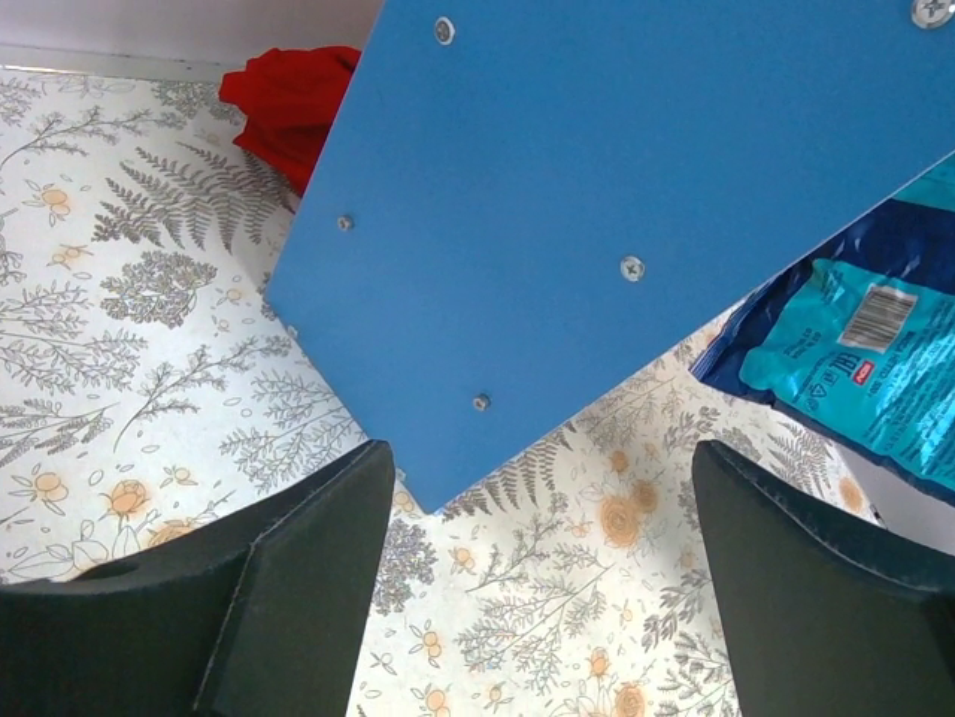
The side-to-side move that centers the gripper on the blue candy bag at pixel <940, 342> is 16.5 cm right.
Counting only the direction the gripper points, the blue candy bag at pixel <940, 342> is ahead of the jaw tips by 9.9 cm.
